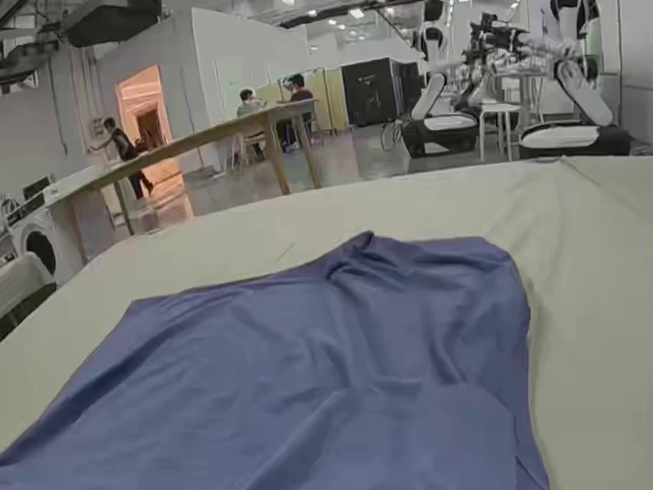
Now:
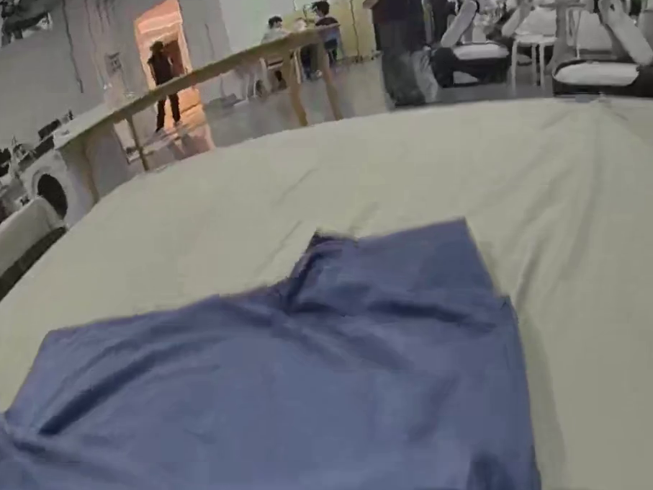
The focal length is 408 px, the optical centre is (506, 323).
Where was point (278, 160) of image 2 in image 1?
[271, 220]
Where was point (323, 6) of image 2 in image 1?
[298, 80]
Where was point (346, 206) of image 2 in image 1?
hidden
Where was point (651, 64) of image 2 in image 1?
[611, 124]
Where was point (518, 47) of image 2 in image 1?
[484, 116]
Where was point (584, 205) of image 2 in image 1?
[551, 243]
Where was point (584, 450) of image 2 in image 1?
[564, 414]
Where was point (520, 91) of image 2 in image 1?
[488, 158]
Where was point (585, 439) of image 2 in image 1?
[564, 407]
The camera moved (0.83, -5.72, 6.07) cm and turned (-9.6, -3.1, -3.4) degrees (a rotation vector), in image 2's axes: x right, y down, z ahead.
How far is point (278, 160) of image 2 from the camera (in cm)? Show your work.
Same point in image 1: (271, 220)
Lens distortion: too large to triangulate
Estimated depth: about 75.0 cm
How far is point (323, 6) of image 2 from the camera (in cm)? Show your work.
Same point in image 1: (298, 80)
Lens distortion: too large to triangulate
Estimated depth: about 477.5 cm
